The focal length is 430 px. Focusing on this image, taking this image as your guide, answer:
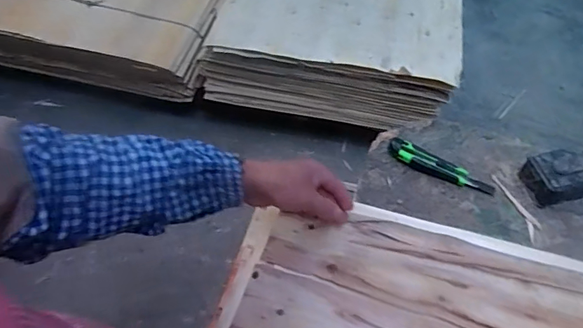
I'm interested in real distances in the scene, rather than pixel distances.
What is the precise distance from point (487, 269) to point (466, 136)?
0.973 ft

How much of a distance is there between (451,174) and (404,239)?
7.70 inches

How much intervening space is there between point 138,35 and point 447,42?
104.9 cm

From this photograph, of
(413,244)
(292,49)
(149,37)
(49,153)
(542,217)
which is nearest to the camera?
(49,153)

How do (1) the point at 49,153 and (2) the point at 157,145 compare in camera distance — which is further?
(2) the point at 157,145

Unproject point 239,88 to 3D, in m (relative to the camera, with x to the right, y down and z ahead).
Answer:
(-0.178, -0.264, 1.504)

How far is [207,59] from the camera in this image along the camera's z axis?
1443mm

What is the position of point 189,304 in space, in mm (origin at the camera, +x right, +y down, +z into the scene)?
(-319, 446, 1429)

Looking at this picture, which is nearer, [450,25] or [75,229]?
[75,229]

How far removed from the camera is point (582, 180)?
0.66 meters

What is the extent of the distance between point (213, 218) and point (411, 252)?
38.99 inches

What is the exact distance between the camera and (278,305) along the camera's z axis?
1.821ft

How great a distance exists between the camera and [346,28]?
1406 mm

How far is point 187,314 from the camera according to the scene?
141.7 cm

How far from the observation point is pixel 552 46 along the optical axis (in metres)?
1.95

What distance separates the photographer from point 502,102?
5.793 feet

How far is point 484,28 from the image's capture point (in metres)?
1.98

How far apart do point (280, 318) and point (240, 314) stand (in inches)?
2.00

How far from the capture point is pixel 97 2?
1.53 m

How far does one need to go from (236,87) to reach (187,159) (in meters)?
1.07

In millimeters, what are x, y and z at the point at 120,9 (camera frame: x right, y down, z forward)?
(-585, -532, 1522)

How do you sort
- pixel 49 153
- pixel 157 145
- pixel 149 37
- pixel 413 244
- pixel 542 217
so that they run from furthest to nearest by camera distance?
1. pixel 149 37
2. pixel 542 217
3. pixel 413 244
4. pixel 157 145
5. pixel 49 153
